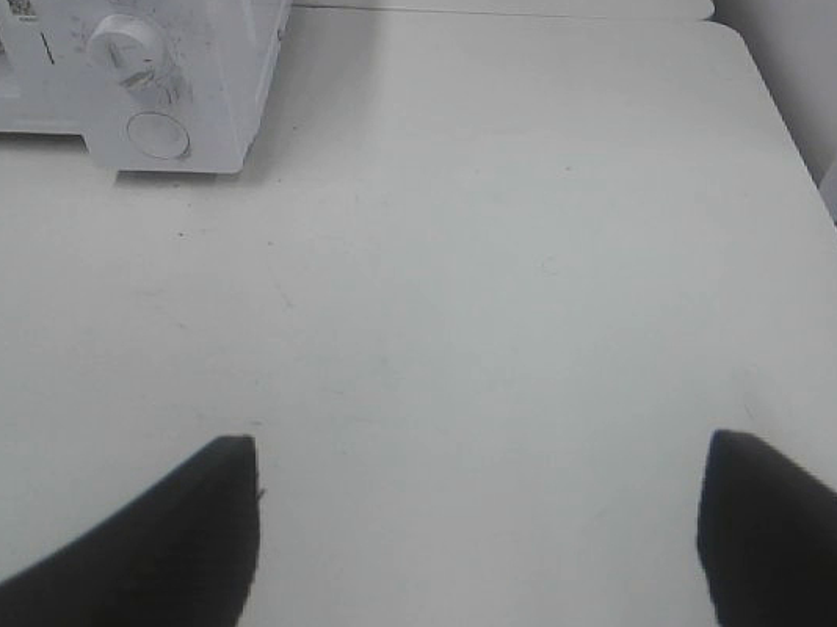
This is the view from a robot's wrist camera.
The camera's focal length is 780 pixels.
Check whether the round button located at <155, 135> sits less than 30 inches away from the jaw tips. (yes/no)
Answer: Yes.
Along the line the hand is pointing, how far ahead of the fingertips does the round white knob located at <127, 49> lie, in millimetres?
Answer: Approx. 348 millimetres.
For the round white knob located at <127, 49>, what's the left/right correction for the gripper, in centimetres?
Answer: 18.4 centimetres left.
